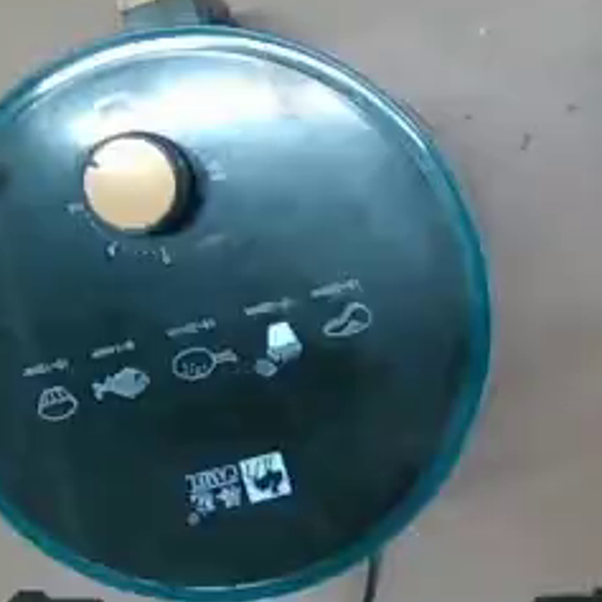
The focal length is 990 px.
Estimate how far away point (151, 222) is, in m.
0.327
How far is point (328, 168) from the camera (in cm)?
34.0
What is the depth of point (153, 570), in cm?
36.1
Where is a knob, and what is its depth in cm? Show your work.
Pixel: (138, 176)
Opposite edges: (85, 182), (191, 182)
Size in pixels = 191 - 85 = 106 px
True size ≈ 3.5 cm
Depth = focal length × true size / size in pixels = 990 × 3.5 / 106 = 32.7 cm
